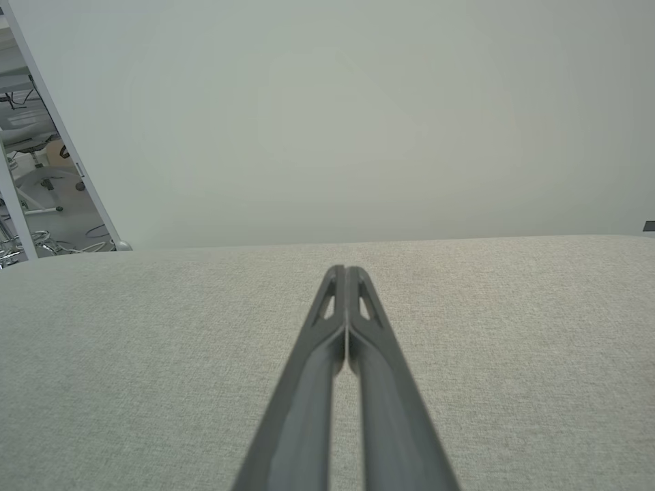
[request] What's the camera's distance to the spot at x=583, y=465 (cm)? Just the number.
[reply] 18.5
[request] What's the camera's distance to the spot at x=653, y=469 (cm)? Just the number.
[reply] 17.6
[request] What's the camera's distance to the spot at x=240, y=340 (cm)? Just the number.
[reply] 30.8
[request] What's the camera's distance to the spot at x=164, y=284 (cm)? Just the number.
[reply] 42.0
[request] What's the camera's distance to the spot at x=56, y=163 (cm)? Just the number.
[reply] 256.1
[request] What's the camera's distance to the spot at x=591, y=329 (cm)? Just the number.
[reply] 27.0
